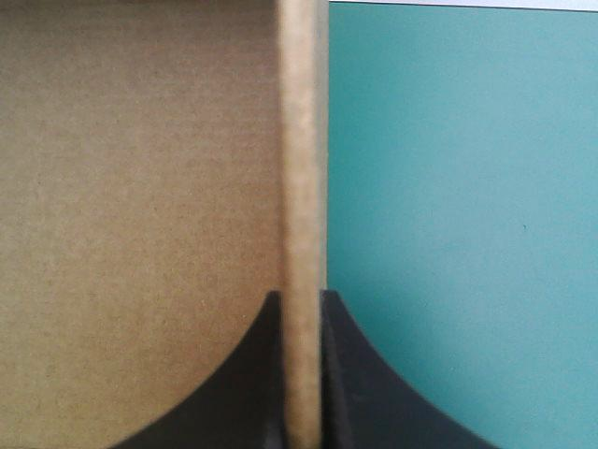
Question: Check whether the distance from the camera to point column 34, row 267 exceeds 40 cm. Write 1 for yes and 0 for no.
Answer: 0

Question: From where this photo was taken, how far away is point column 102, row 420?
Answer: Looks like 17.7 cm.

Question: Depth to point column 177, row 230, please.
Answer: Estimated at 16.6 cm.

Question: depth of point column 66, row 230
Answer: Somewhere near 17.2 cm.

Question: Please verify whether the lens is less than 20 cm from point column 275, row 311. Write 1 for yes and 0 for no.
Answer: 1

